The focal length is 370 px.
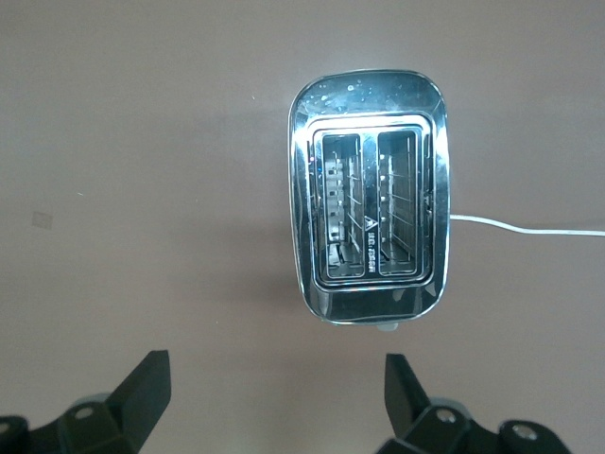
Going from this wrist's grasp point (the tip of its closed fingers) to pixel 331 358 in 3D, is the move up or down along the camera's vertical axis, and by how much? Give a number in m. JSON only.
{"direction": "down", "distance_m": 0.147}

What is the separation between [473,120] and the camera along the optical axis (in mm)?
515

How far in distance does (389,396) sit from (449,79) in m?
0.487

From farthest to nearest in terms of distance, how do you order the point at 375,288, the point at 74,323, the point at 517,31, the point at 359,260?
the point at 74,323 → the point at 517,31 → the point at 359,260 → the point at 375,288

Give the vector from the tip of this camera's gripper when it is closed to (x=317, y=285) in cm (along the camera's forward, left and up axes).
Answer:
(20.4, -2.3, 0.3)

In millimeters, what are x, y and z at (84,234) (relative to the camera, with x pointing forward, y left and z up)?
(549, 333, -8)

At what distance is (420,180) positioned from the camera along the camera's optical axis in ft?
1.164

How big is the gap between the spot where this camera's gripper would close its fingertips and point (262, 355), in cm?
44.3

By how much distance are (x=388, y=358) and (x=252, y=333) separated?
0.460 m

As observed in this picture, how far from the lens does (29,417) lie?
60.1 centimetres

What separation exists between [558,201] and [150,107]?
607mm

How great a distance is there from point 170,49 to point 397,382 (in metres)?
0.530

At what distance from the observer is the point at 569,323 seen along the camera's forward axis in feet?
1.853

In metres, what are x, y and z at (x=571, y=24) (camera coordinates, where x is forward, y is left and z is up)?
(0.490, -0.360, 0.276)

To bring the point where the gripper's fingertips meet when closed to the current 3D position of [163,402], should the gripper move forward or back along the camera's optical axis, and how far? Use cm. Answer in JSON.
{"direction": "back", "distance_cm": 1.8}

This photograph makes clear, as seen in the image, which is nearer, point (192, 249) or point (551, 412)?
point (192, 249)

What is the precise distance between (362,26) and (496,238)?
362 mm

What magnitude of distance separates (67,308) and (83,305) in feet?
0.088

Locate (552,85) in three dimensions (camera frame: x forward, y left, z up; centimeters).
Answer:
(50.5, -34.5, 19.9)

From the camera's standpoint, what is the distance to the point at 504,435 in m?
0.097

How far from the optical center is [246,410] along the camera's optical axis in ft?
1.959

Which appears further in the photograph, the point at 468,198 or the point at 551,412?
the point at 551,412

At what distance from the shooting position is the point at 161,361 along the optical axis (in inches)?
5.64

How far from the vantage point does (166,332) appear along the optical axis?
57.5 cm

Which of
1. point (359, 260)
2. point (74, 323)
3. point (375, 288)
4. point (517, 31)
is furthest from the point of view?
point (74, 323)

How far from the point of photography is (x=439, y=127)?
1.108 feet

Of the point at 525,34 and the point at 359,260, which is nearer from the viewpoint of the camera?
the point at 359,260
